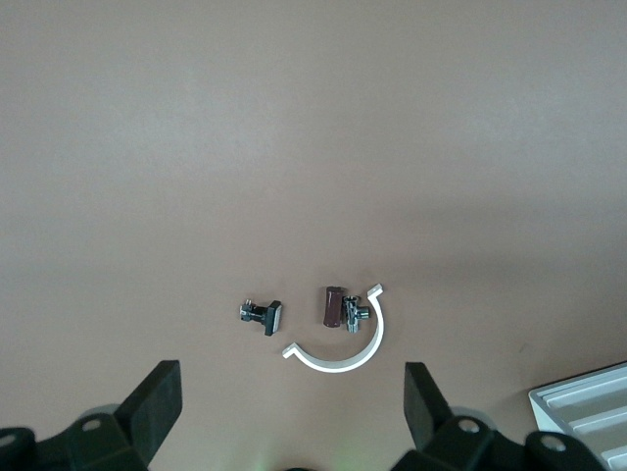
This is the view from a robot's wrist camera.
Operator: how far away is pixel column 204, row 83 from the camera in this shot
Options: 516.2 centimeters | 56.6 centimeters | 247.0 centimeters | 118.2 centimeters
Robot: 56.6 centimeters
Operator: camera distance: pixel column 39, row 433 less than pixel column 349, row 60?
Options: No | Yes
Robot: No
Operator: How far from the camera would you say pixel column 102, row 79 is?
Options: 108.9 centimeters | 56.7 centimeters | 209.0 centimeters | 401.3 centimeters
Robot: 56.7 centimeters
Operator: What is the distance between the camera and pixel column 313, row 26?
Options: 38.6 centimeters | 54.7 centimeters
Robot: 54.7 centimeters
Operator: what depth is pixel column 184, row 439 at
Options: 188.6 centimeters | 68.7 centimeters | 113.8 centimeters
Robot: 68.7 centimeters
